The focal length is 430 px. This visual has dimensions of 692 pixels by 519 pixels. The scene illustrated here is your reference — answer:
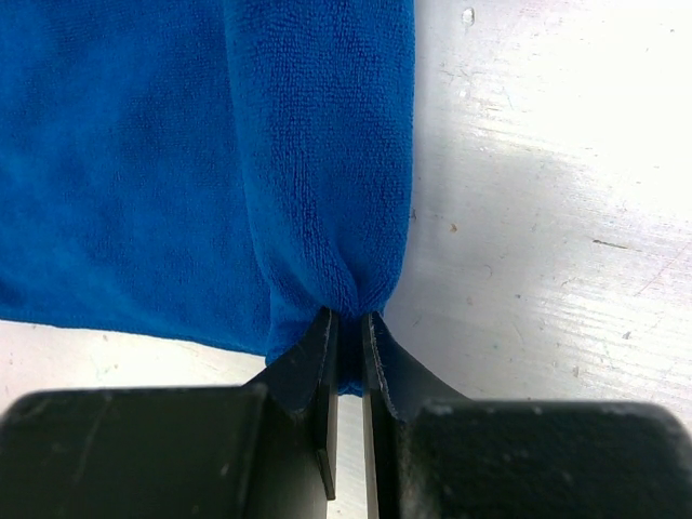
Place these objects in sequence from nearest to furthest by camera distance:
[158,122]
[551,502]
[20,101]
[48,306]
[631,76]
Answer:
[551,502]
[631,76]
[158,122]
[20,101]
[48,306]

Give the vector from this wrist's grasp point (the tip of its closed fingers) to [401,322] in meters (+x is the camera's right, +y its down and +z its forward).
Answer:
(0.019, 0.003, 0.010)

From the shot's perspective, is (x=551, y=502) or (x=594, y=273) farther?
(x=594, y=273)

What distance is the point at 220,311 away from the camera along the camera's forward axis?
0.589ft

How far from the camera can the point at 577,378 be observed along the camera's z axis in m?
0.142

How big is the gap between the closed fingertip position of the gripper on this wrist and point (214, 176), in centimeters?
8.0

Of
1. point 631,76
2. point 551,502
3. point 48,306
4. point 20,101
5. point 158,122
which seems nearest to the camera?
point 551,502

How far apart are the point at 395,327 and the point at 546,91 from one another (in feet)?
0.307

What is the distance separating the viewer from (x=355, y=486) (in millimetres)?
181

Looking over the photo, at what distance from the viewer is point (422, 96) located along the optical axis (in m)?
0.141

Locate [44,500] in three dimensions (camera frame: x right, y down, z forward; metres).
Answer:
(-0.021, 0.016, 0.029)

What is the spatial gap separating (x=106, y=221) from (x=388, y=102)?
0.465 ft

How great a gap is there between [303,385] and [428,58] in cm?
11.2

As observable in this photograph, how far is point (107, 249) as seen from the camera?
0.195m

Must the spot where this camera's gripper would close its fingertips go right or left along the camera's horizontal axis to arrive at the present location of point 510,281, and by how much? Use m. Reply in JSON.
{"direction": "right", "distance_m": 0.054}

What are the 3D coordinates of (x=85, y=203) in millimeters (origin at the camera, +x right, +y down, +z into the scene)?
(-125, -29, 196)

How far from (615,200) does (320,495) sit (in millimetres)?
118

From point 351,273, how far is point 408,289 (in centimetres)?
2.6

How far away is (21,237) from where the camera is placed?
8.41 inches

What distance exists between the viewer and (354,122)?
0.134m

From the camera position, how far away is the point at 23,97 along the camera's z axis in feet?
0.648

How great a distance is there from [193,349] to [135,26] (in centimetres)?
14.0

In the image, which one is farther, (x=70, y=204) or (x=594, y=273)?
(x=70, y=204)

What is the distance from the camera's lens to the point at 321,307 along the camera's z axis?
141 mm

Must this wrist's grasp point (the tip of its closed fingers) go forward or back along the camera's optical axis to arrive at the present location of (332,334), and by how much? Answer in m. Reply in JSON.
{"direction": "back", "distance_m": 0.033}

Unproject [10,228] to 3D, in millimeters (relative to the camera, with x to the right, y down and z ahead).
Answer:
(-177, -19, 215)
